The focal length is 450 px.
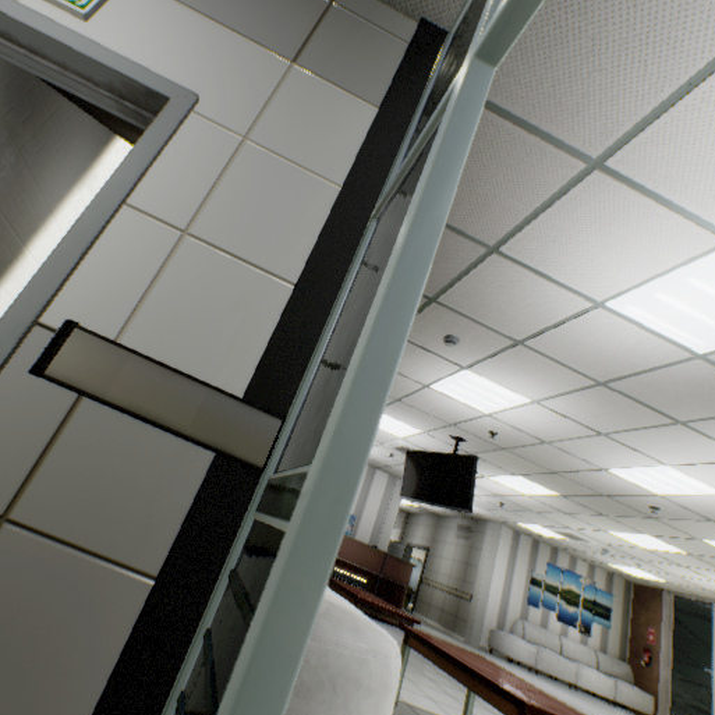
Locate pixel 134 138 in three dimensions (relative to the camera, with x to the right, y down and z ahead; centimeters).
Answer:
(-263, -257, 492)

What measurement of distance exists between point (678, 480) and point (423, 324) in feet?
14.4

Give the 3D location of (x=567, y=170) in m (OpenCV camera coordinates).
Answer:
(1.26, -1.14, 2.75)

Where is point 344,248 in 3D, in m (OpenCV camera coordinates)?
(-0.05, -0.42, 1.67)

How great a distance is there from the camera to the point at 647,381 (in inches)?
179

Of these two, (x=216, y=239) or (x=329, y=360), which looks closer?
(x=329, y=360)

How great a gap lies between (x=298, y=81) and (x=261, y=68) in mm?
167

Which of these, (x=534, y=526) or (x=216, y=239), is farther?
(x=534, y=526)

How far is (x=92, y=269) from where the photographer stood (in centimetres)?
137

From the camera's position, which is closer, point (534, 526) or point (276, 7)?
point (276, 7)

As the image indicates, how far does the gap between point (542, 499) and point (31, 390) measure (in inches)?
402

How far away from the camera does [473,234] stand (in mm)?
3485

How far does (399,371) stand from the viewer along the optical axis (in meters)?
6.32

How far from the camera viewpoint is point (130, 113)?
5.65ft

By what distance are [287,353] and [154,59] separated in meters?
1.33

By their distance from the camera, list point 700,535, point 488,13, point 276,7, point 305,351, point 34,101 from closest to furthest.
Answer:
point 488,13 < point 305,351 < point 276,7 < point 34,101 < point 700,535

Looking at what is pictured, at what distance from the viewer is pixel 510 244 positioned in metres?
3.46

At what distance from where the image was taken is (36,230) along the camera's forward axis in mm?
4746

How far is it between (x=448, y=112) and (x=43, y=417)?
1.35 meters

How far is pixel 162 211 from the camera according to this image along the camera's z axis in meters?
1.51

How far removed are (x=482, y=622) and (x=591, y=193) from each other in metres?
13.2

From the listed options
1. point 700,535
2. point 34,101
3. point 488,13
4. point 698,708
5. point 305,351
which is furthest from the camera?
point 698,708

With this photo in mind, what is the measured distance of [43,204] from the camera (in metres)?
4.65
